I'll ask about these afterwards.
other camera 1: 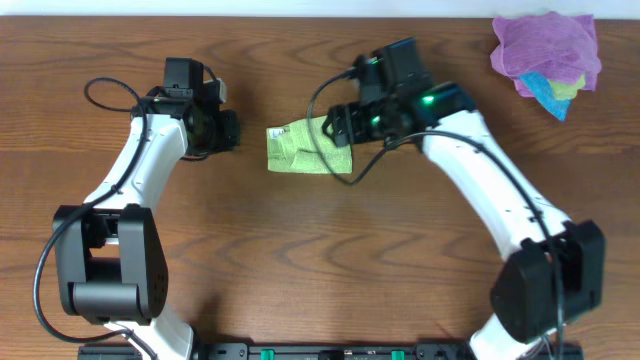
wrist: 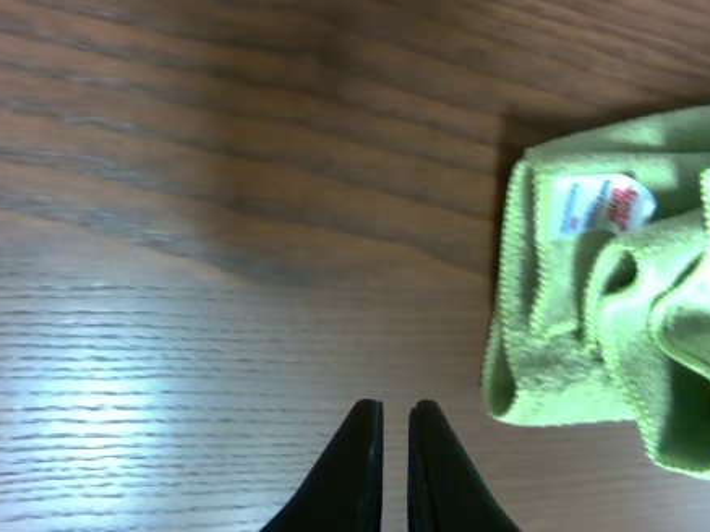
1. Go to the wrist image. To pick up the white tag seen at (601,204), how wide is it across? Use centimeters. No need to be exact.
2 centimetres
